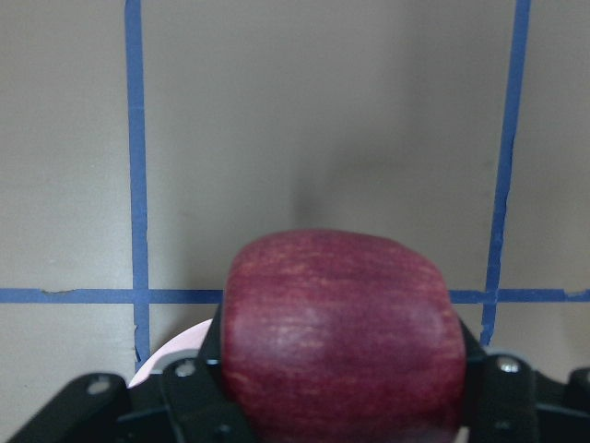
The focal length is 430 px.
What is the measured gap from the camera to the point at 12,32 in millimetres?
254

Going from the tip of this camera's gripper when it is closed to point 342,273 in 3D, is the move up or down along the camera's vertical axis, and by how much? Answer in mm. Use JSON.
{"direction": "up", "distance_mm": 24}

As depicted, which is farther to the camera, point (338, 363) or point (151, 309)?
point (151, 309)

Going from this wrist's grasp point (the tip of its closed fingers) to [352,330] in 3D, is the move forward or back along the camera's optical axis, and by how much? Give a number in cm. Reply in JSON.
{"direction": "back", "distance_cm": 4.9}

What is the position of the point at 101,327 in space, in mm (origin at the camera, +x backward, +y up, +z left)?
(-287, -71, 134)

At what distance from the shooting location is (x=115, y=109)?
26.6 centimetres

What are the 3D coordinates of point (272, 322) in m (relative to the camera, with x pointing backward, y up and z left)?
(-0.113, -0.027, 0.008)

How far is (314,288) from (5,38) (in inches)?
10.21

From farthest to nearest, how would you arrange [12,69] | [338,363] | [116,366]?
[116,366]
[12,69]
[338,363]

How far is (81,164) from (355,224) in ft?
0.587

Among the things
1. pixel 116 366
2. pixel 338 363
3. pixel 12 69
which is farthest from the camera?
pixel 116 366

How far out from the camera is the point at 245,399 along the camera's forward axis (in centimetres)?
11.0

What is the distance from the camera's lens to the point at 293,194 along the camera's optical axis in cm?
28.3

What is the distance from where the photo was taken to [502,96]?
28.3 centimetres

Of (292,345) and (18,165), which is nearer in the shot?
(292,345)

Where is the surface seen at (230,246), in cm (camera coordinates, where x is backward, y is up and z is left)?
(-28.5, -1.8, 4.8)

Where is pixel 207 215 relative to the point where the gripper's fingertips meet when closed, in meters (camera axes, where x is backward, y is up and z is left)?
(-0.122, 0.042, 0.073)

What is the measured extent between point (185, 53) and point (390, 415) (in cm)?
23.6

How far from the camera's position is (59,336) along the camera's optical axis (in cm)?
28.6

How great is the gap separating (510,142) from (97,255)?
0.282 metres

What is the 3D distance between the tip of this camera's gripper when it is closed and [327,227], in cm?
13.4

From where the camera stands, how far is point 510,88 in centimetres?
28.2

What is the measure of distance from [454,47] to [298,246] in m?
0.211

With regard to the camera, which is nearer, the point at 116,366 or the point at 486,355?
the point at 486,355

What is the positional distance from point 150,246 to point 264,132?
0.343 feet

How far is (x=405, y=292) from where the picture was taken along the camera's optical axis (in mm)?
118

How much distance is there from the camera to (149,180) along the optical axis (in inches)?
10.80
